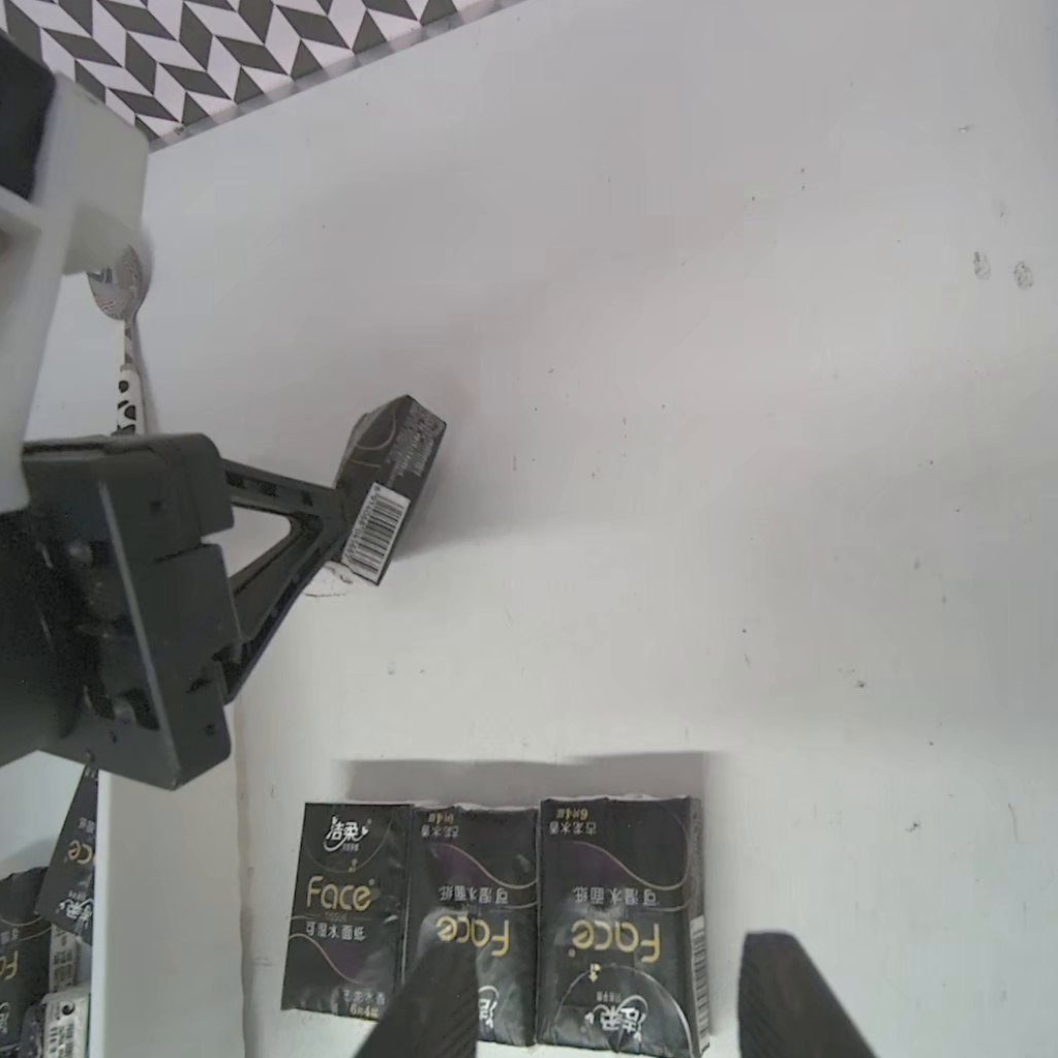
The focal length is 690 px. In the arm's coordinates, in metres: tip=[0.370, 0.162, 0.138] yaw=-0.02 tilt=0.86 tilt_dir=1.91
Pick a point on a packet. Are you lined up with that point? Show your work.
Packet: pixel (401, 446)
Spot straight below the gripper: (722, 881)
Gap right in the image ~ -0.097 m
Gap up in the image ~ 0.132 m
Image right, in the arm's axes = (cos(yaw), sin(yaw)) = (cos(-0.02), sin(-0.02)) = (1.000, -0.020)
Image up, in the arm's axes = (-sin(yaw), cos(yaw)) = (0.020, 1.000)
Move = gap right * image right + gap up * image up = -0.097 * (1.000, -0.020) + 0.132 * (0.020, 1.000) = (-0.094, 0.134) m
Target = tip + move = (0.370, 0.162) + (-0.094, 0.134) = (0.276, 0.296) m
Length of the move = sqrt((-0.094)**2 + 0.134**2) = 0.164 m
Lined up (within 0.02 m)? 0.164 >= 0.02, so no
